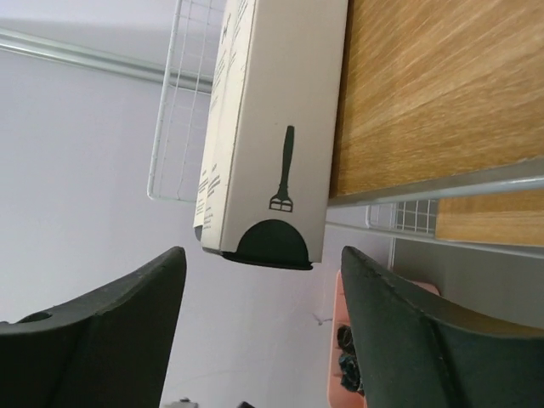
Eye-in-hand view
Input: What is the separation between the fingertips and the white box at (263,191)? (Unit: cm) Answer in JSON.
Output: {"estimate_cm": 5.1}
